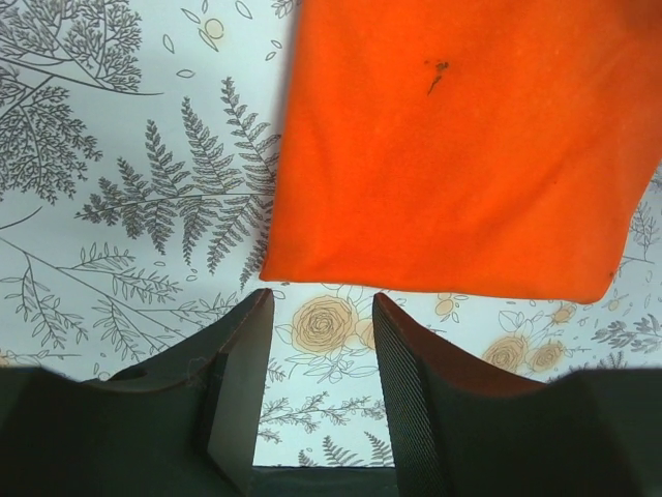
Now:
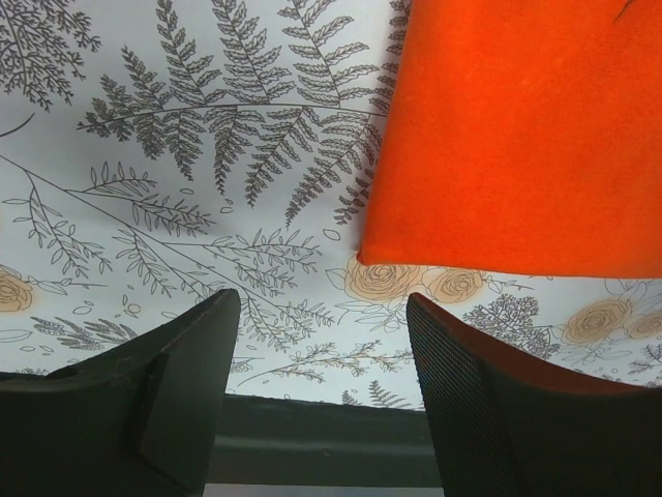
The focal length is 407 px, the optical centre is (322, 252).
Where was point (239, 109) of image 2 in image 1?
[203, 198]
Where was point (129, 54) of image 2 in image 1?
[123, 162]
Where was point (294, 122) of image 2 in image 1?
[244, 206]
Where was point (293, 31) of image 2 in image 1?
[241, 144]
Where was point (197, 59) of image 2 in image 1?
[172, 164]
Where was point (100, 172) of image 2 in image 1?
[89, 251]
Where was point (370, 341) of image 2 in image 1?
[319, 393]
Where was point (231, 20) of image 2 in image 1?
[198, 138]
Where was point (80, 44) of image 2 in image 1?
[86, 156]
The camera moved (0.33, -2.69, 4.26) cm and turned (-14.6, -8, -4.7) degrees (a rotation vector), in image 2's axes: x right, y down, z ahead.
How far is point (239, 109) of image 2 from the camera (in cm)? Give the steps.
Same point in image 1: (203, 198)
Lens distortion: small
With the camera's turn undone = (203, 198) rotated by (14.6, 8, 4.7) degrees = (266, 82)
Parallax in x = 266 − 239 = 27 px
Pixels from centre = 266 − 322 = -56 px
Depth = (focal length × move right − pixels from centre × move ahead) ÷ parallax = (407 × 0.33 − (-56) × 4.26) ÷ 27 = (134.31 − (-238.56)) ÷ 27 = 372.87 ÷ 27 = 13.8 cm
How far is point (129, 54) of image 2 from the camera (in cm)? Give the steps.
Same point in image 1: (123, 162)
Lens distortion: small
With the camera's turn undone = (123, 162) rotated by (14.6, 8, 4.7) degrees = (187, 38)
Parallax in x = 187 − 129 = 58 px
Pixels from centre = 187 − 322 = -135 px
Depth = (focal length × move right − pixels from centre × move ahead) ÷ parallax = (407 × 0.33 − (-135) × 4.26) ÷ 58 = (134.31 − (-575.1)) ÷ 58 = 709.41 ÷ 58 = 12.2 cm
